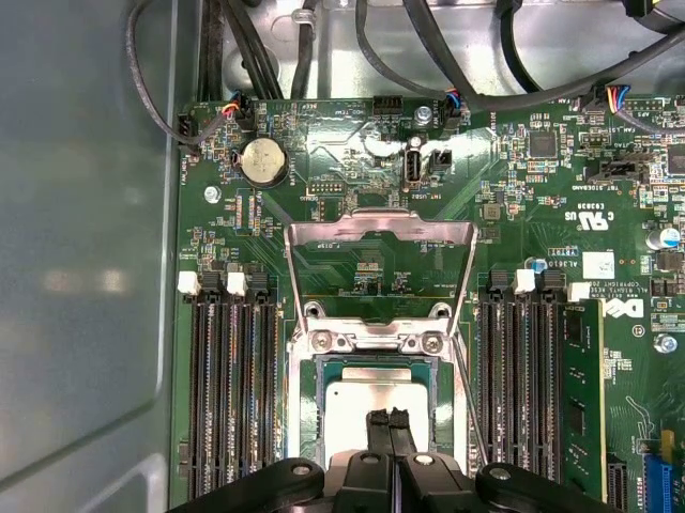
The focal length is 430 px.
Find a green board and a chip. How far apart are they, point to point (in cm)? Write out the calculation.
Green board: at (515, 179), depth ≈ 18.4 cm
Chip: at (541, 141), depth ≈ 18.4 cm
Offset across the image ≈ 2.0 cm
Depth offset = 18.4 - 18.4 = 0.0 cm
Total distance = sqrt(offset across the image^2 + depth offset^2) = sqrt(2.0^2 + 0.0^2) = 2.0 cm
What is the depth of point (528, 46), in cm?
20.0
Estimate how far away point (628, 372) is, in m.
0.176
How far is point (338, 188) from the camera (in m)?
0.188
